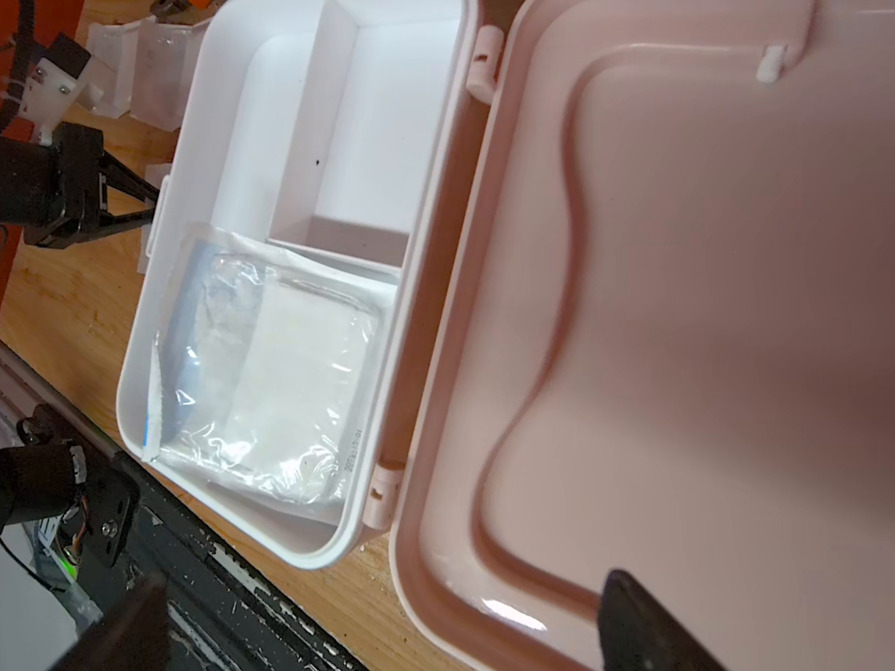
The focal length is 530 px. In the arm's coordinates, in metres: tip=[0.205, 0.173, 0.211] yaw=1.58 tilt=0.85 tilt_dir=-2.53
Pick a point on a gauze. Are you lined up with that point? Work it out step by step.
Gauze: at (277, 372)
Where the gripper would land if lowered vertically: (555, 516)
Offset right in the image: about -0.113 m
Offset up in the image: about 0.049 m
Image right, in the arm's axes = (cos(yaw), sin(yaw)) = (cos(1.58), sin(1.58)) = (-0.009, 1.000)
Image up, in the arm's axes = (-sin(yaw), cos(yaw)) = (-1.000, -0.009)
Move = offset right * image right + offset up * image up = -0.113 * (-0.009, 1.000) + 0.049 * (-1.000, -0.009) = (-0.048, -0.113) m
Target = tip + move = (0.205, 0.173) + (-0.048, -0.113) = (0.157, 0.060) m
Length of the move = sqrt((-0.048)^2 + (-0.113)^2) = 0.123 m
Lined up (within 0.02 m)? 0.123 >= 0.02, so no
